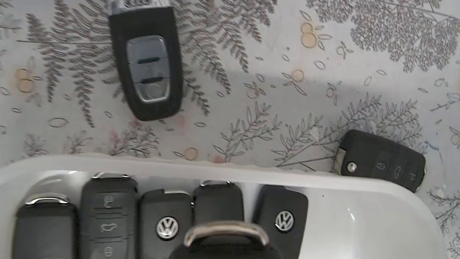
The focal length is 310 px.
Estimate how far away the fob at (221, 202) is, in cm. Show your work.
Actual size ≈ 3.0 cm
Opposite edges: (194, 205), (242, 200)
Size in pixels = sqrt((242 - 194)^2 + (205 - 200)^2) = 48 px
Depth = focal length * actual size / size in pixels = 310 * 3.0 / 48 = 19.4 cm
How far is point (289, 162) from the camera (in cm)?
21.8
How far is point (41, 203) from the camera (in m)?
0.177
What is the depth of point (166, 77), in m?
0.185
